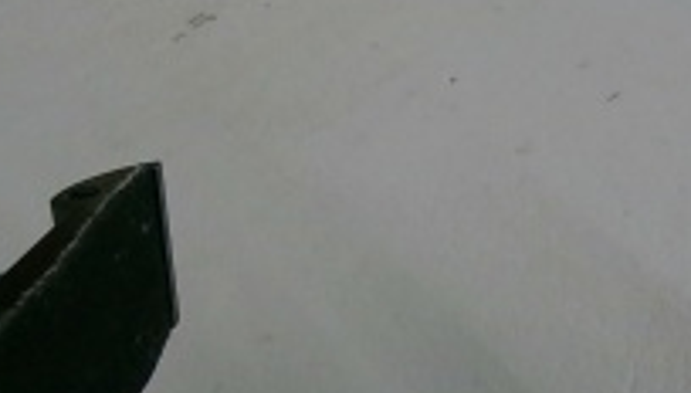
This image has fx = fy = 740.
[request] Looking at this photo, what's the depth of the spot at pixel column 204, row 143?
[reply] Somewhere near 19.8cm.
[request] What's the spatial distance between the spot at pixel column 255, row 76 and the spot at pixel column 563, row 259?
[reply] The distance is about 10.2cm.
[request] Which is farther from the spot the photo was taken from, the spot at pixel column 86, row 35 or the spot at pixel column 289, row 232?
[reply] The spot at pixel column 86, row 35 is further.
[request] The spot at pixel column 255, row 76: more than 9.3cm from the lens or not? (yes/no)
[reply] Yes.
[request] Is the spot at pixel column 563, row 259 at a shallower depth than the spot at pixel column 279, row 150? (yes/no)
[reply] Yes.
